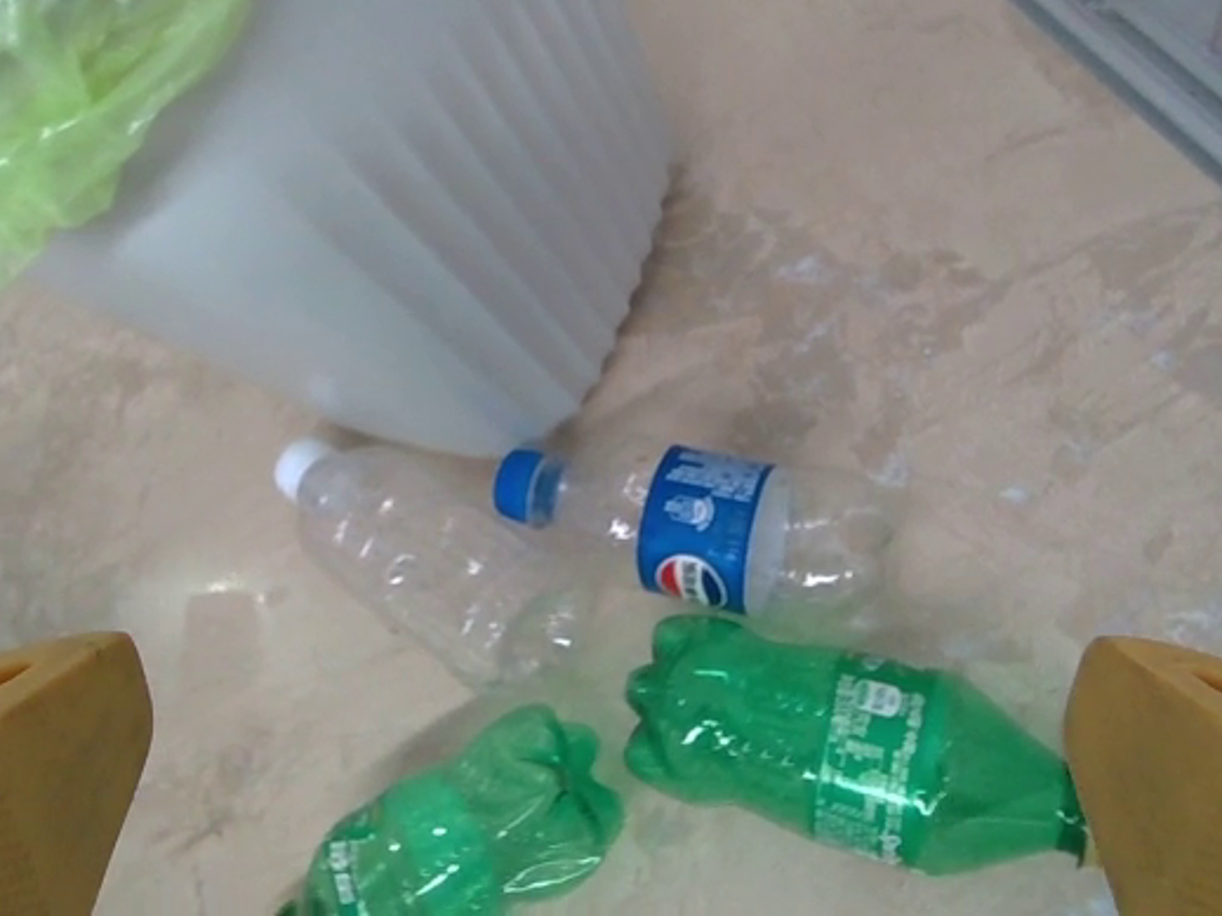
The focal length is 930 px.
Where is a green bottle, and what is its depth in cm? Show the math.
Pixel: (879, 757)
Edges: (836, 844), (885, 659)
Span in pixels = √((885 - 836)² + (844 - 659)²) = 191 px
Actual span ≈ 5.7 cm
Distance = focal length × actual span / span in pixels = 930 × 5.7 / 191 = 27.8 cm
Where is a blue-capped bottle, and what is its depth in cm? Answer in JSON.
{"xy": [724, 533], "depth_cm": 32.6}
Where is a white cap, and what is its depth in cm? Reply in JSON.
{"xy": [309, 450], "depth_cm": 42.9}
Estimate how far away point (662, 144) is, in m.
0.43
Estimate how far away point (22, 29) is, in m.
0.16
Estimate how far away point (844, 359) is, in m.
0.40
